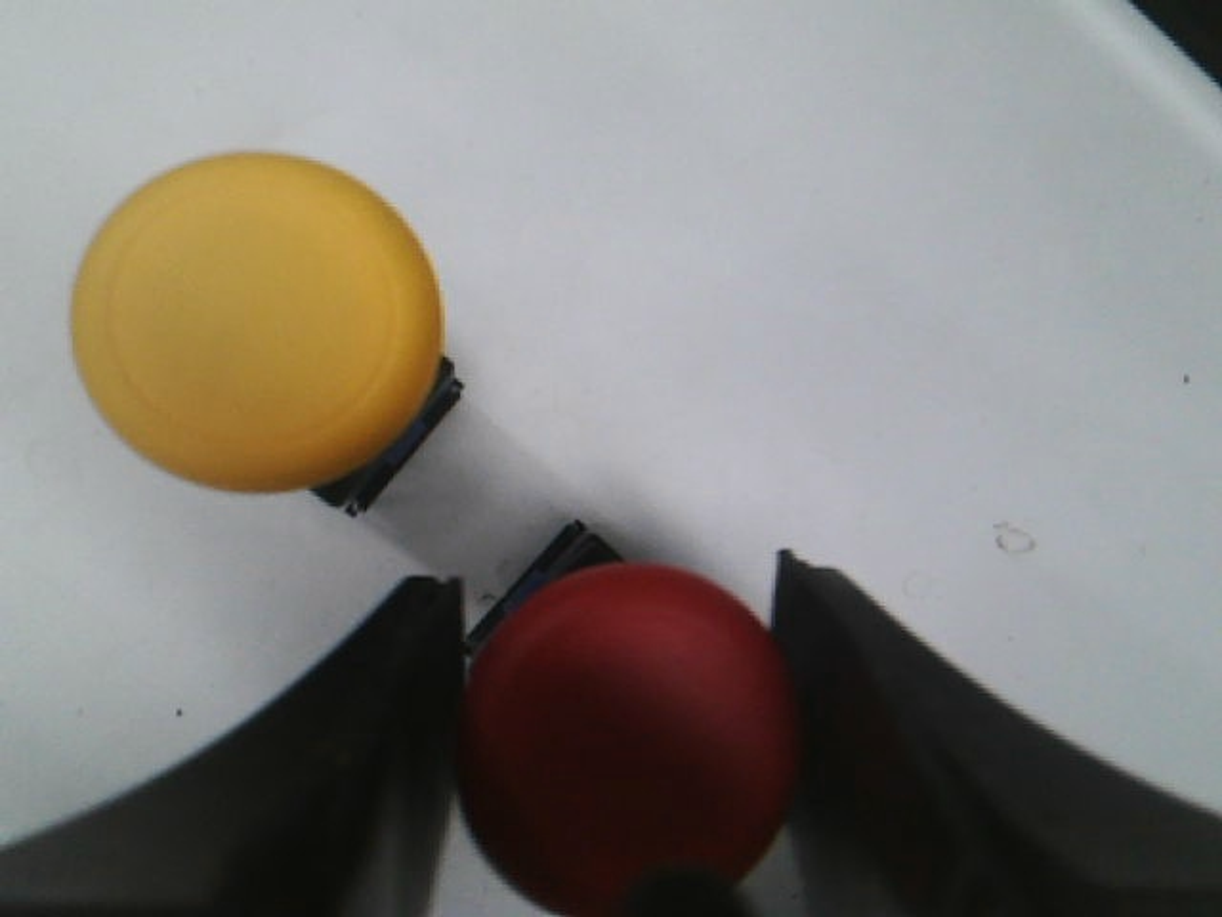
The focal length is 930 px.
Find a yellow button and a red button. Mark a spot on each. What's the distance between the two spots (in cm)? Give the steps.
Yellow button: at (256, 323), depth ~ 10.2 cm
Red button: at (632, 736), depth ~ 10.1 cm
Difference in the image plane ~ 6.0 cm
Depth difference = 10.2 - 10.1 = 0.1 cm
Total distance = sqrt(difference in the image plane**2 + depth difference**2) = sqrt(6.0**2 + 0.1**2) = 6.0 cm
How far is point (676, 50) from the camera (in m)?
0.196
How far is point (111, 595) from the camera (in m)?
0.165
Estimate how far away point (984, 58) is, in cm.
20.9
